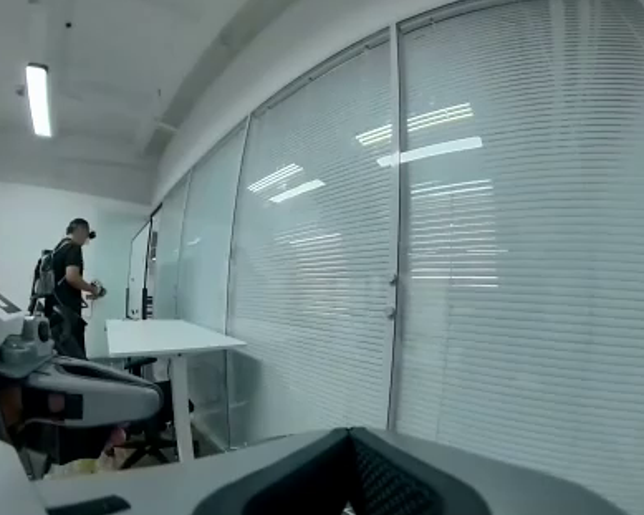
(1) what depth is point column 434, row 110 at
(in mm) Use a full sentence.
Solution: From where the picture was taken, point column 434, row 110 is about 776 millimeters away.
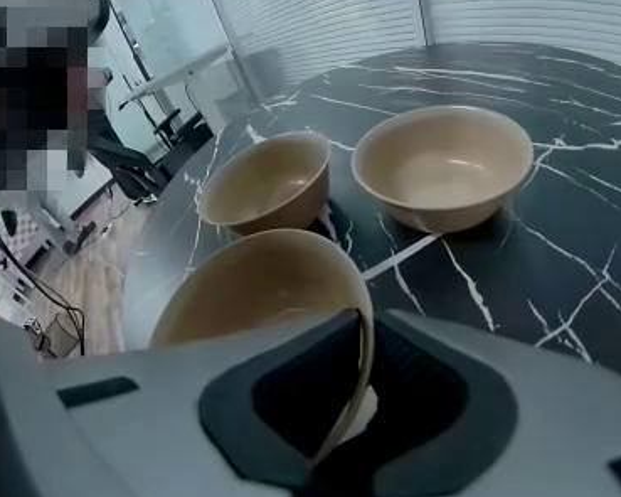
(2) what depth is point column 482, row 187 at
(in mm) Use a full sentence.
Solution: From where the picture was taken, point column 482, row 187 is about 153 millimeters away.
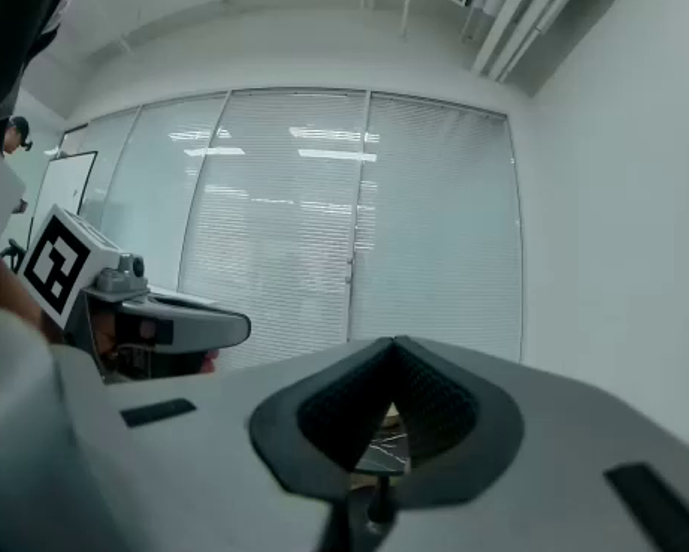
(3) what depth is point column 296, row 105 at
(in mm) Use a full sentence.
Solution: From where the picture was taken, point column 296, row 105 is about 1350 millimeters away.
